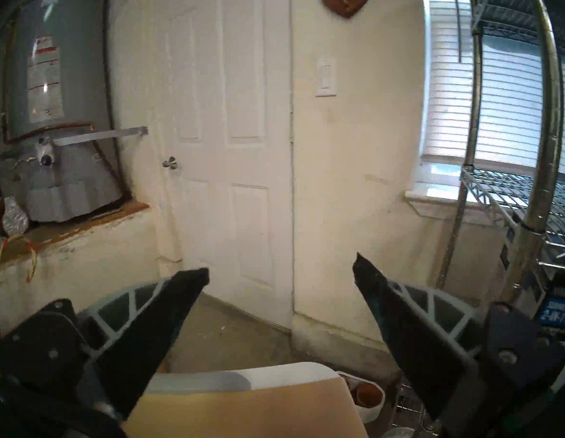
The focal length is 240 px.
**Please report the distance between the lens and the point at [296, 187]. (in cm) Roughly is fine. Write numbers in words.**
Eighty-eight centimetres.

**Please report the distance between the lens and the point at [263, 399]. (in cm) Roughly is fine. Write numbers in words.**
Twenty-five centimetres.

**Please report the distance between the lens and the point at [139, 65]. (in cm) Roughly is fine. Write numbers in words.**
One hundred nine centimetres.

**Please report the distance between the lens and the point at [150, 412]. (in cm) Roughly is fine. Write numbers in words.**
Twenty-two centimetres.

